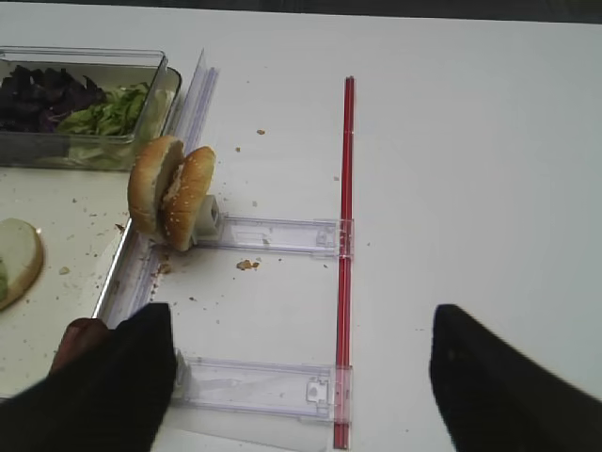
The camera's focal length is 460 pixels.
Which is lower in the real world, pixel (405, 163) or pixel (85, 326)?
pixel (405, 163)
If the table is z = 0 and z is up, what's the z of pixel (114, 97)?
approx. 0.025 meters
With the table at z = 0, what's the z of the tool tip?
approx. 0.226 meters
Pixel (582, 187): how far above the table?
approx. 0.000 meters
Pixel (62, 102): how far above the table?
approx. 0.021 meters
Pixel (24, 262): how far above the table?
approx. 0.015 meters
